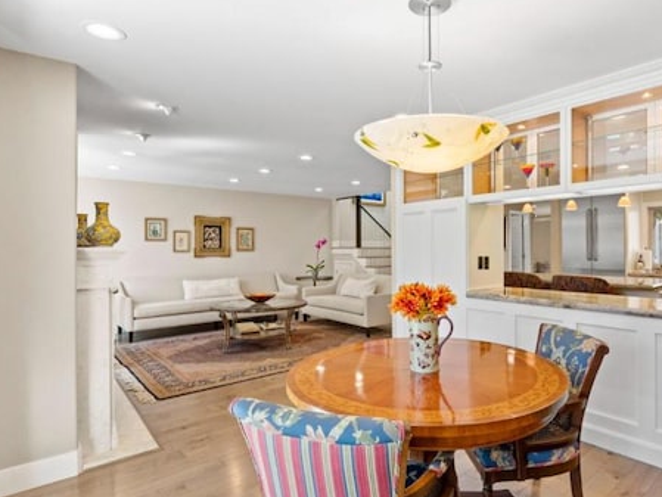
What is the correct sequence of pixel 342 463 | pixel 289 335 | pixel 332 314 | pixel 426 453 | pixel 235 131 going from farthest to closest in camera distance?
pixel 332 314 > pixel 289 335 > pixel 235 131 > pixel 426 453 > pixel 342 463

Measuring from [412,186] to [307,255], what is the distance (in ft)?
17.9

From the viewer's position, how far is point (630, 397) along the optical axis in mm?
2504

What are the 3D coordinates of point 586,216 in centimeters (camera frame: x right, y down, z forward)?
(365, -46, 576)

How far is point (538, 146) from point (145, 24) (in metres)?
2.62

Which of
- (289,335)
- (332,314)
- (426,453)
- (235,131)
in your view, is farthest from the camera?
(332,314)

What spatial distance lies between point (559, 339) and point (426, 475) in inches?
49.4

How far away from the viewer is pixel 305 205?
923 centimetres

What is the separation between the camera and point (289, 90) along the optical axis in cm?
304

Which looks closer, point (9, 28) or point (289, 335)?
point (9, 28)

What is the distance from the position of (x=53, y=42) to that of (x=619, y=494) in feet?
12.5

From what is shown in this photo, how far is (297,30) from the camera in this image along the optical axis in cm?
218

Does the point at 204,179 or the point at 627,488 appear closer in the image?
the point at 627,488

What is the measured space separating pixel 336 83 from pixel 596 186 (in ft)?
6.07

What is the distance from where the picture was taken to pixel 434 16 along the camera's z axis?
1.97m

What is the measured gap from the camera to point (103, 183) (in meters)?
7.22

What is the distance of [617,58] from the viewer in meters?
2.29

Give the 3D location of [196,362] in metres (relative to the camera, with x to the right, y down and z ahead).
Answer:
(-1.46, 1.27, 5.03)

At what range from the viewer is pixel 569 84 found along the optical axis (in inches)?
107

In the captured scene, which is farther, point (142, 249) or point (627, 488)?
point (142, 249)

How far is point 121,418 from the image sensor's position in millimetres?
3499

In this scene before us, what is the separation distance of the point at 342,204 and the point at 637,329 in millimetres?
7751

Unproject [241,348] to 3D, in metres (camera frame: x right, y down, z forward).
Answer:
(-1.09, 1.26, 5.59)
